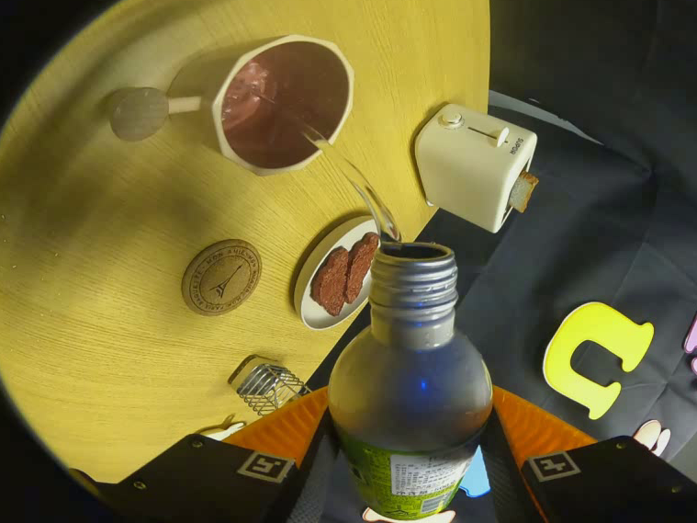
Query: how much behind the bottle at pixel <409, 388> is the coaster at pixel <221, 278>
Result: The coaster at pixel <221, 278> is 20.0 cm farther back.
Query: how much behind the cup at pixel <283, 103> is the small white plate at pixel <320, 314>
Result: The small white plate at pixel <320, 314> is 28.4 cm farther back.
Query: how much behind pixel <323, 410> is the cream toaster at pixel <474, 164>
Result: The cream toaster at pixel <474, 164> is 26.5 cm farther back.
